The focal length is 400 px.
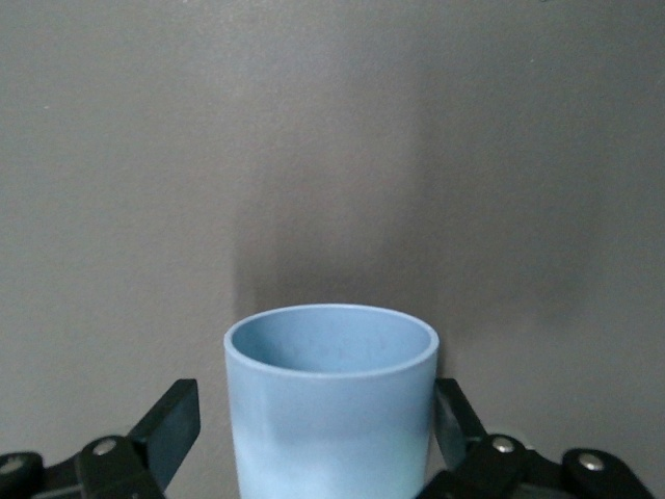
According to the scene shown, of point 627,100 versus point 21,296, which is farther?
point 21,296

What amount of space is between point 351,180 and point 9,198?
165 mm

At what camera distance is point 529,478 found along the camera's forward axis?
9.6 cm

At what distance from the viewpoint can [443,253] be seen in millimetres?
180

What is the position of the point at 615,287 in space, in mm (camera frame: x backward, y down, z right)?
(-176, 16, 123)

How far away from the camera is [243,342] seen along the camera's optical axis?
0.495 ft

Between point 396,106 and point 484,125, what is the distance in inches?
1.57

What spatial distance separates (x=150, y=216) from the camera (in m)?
0.188

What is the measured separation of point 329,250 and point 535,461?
11.1cm

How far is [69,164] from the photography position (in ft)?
0.623

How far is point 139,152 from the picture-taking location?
0.615ft

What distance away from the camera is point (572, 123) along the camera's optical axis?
0.174 meters

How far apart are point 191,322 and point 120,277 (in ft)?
0.134

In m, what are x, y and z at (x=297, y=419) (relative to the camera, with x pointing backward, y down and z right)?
(-0.118, 0.050, -0.011)

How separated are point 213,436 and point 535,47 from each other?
23.0cm

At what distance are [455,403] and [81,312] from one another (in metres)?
0.174

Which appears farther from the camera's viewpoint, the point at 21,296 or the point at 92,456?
the point at 21,296

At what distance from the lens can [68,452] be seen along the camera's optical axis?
195 millimetres

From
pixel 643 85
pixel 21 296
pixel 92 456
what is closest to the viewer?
pixel 92 456

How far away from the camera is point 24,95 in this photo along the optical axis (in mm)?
190

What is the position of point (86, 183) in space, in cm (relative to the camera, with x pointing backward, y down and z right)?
(-19.0, -3.2, -11.8)

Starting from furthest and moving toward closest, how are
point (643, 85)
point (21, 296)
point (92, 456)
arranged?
point (21, 296) > point (643, 85) > point (92, 456)
